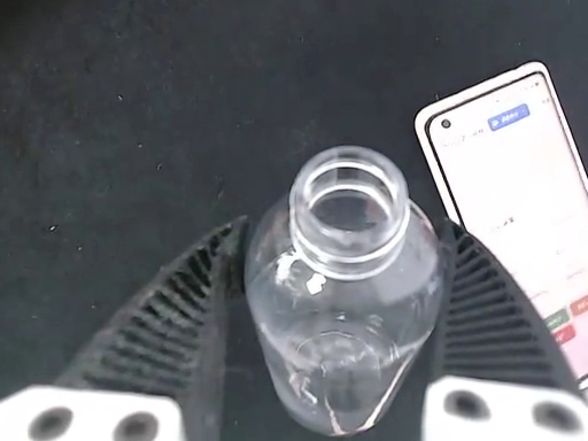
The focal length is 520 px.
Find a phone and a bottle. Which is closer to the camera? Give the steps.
Phone: at (501, 154), depth: about 25.3 cm
Bottle: at (342, 263), depth: about 10.5 cm
Depths: 10.5 < 25.3
Answer: bottle
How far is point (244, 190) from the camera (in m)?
0.230
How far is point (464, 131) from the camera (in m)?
0.249
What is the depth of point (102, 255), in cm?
21.9
